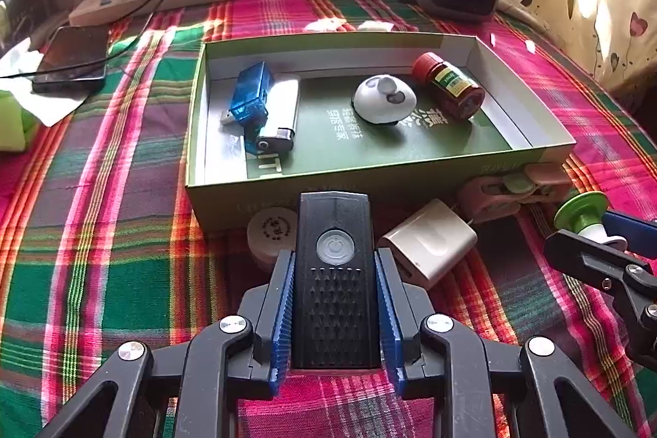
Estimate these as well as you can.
### Exceeds 0.012 metres in width: the black remote? Reply YES or NO.
YES.

### how far away is the green tray from the camera in this shot
(in meters)
0.241 metres.

### How far from the camera would you say the round disc is, in meters?
0.150 metres.

